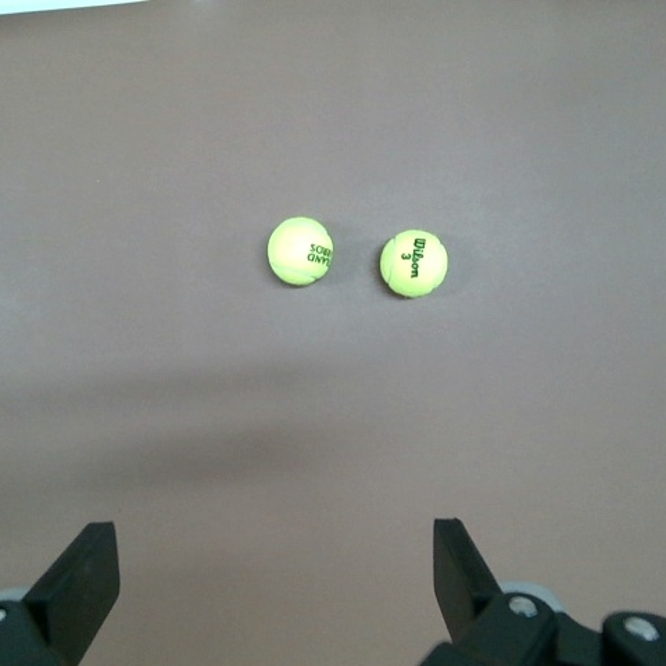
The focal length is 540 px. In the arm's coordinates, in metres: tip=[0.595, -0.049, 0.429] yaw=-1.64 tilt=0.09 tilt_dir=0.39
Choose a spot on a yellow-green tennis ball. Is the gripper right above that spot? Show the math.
Yellow-green tennis ball: at (300, 243)
Where the gripper would land: (313, 374)
Gap right in the picture: about -0.010 m
Gap up in the picture: about 0.137 m
Picture right, in the arm's axes = (cos(yaw), sin(yaw)) = (cos(-1.64), sin(-1.64)) = (-0.069, -0.998)
Picture up, in the arm's axes = (-sin(yaw), cos(yaw)) = (0.998, -0.069)
Move = gap right * picture right + gap up * picture up = -0.010 * (-0.069, -0.998) + 0.137 * (0.998, -0.069) = (0.137, 0.001) m
New position = tip + move = (0.595, -0.049) + (0.137, 0.001) = (0.732, -0.048) m
Length of the move = sqrt(0.137^2 + 0.001^2) = 0.137 m
Lined up (within 0.02 m)? 0.137 >= 0.02, so no
